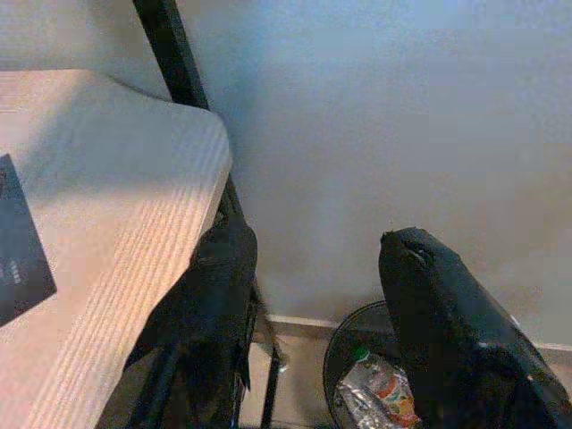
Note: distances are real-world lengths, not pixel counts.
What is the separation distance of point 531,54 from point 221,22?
227 millimetres

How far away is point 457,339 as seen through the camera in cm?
6.2

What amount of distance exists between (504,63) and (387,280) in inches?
10.16

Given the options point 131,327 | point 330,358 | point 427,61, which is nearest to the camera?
point 131,327

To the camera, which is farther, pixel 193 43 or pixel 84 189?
pixel 193 43

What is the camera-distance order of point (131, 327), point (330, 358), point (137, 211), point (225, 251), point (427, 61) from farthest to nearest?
point (330, 358) → point (427, 61) → point (137, 211) → point (131, 327) → point (225, 251)

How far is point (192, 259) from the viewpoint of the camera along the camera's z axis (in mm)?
76

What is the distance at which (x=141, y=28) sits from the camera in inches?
9.96

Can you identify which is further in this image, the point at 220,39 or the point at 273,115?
the point at 273,115

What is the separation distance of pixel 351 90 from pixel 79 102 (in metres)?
0.21

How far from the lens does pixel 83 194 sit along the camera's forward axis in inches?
8.16

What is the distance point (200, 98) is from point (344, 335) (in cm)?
50.6

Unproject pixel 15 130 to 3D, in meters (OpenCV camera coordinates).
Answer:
(-0.181, -0.055, 0.239)

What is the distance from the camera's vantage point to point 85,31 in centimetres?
26.5

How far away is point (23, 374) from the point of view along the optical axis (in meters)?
0.15

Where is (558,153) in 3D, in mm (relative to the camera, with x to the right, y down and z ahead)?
(250, -56, 336)

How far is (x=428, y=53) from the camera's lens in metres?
0.27

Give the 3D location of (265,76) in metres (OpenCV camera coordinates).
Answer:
(-0.019, -0.114, 0.302)

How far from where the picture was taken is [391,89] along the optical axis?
0.986ft

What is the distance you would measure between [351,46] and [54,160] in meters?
0.22

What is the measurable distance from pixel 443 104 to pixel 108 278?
0.929 feet

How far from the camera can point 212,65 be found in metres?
0.30

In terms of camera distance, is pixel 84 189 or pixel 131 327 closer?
pixel 131 327
